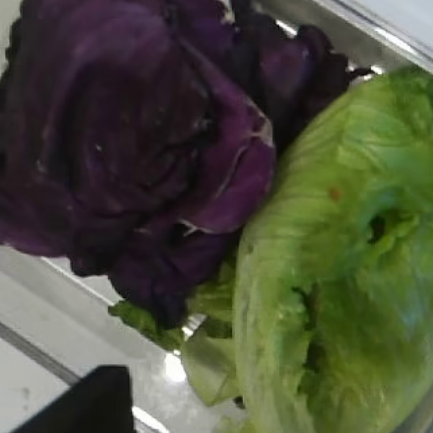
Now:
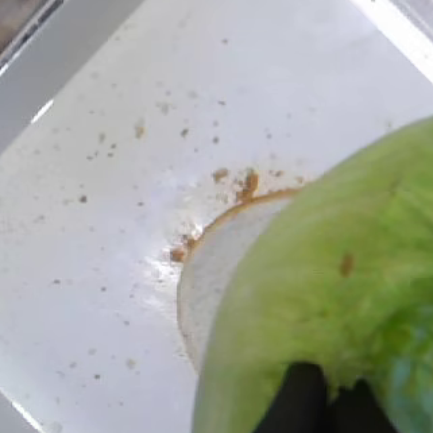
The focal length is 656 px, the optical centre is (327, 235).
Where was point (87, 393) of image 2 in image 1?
out of view
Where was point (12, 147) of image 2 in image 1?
out of view
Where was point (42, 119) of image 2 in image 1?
out of view
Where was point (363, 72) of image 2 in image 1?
out of view
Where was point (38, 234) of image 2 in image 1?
out of view
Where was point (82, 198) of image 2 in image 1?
out of view
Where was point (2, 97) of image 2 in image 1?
out of view
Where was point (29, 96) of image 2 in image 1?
out of view
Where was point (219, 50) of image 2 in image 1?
out of view
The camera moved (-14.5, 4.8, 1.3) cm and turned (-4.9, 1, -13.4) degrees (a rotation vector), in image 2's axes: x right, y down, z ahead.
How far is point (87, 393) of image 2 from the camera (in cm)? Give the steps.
Same point in image 1: out of view, so can't triangulate
Estimated depth ≈ 25.5 cm
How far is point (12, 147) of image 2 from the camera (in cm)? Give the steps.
Same point in image 1: out of view, so can't triangulate
Estimated depth ≈ 24.8 cm
